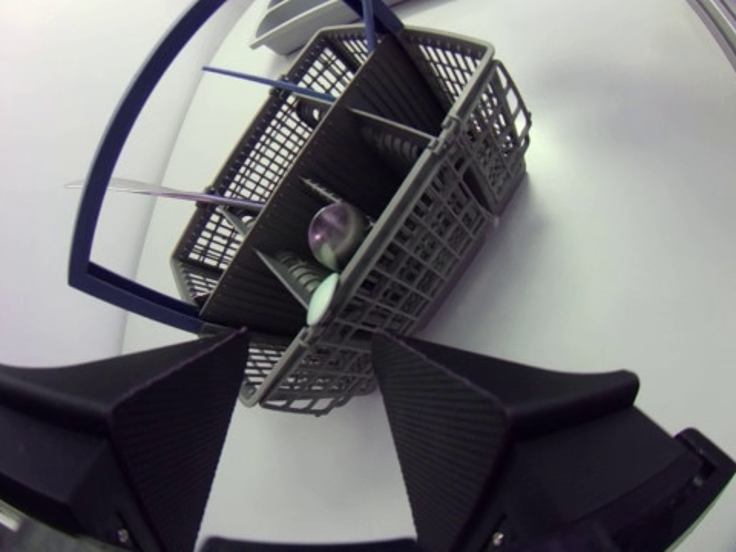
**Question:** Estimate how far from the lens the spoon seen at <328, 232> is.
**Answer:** About 14.4 cm.

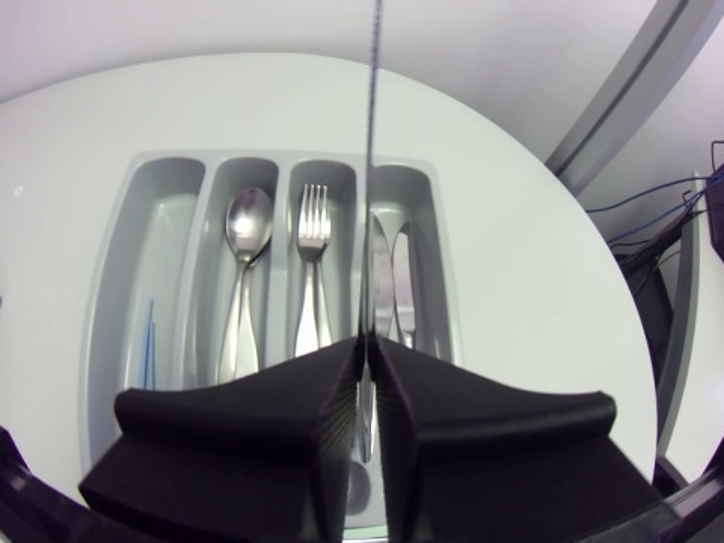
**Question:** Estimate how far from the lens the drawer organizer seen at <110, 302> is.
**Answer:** About 22.3 cm.

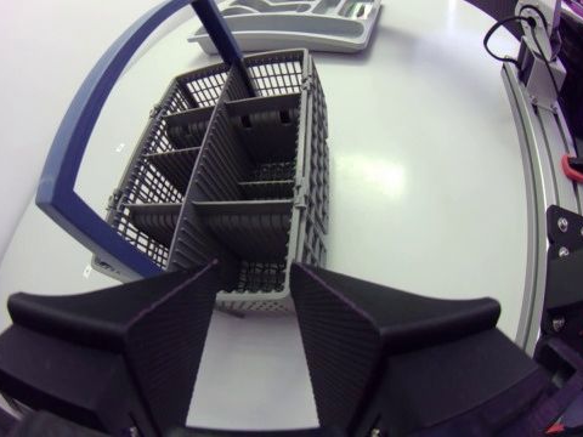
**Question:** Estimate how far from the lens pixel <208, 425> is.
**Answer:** About 19.9 cm.

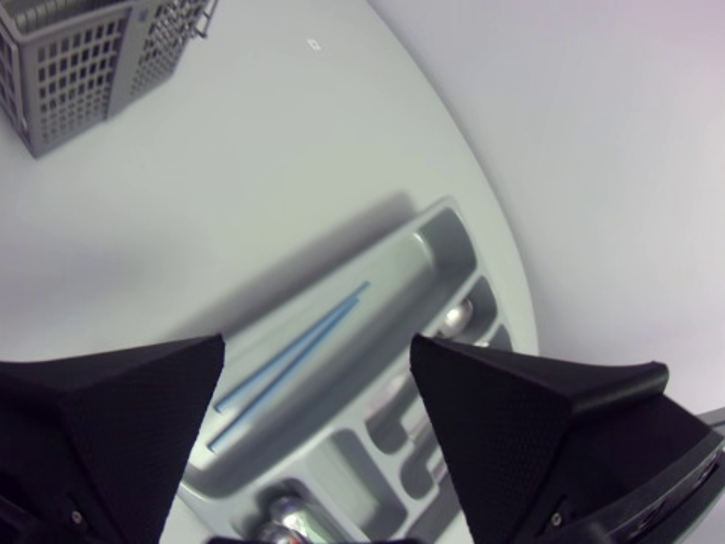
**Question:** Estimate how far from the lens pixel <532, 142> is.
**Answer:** About 52.9 cm.

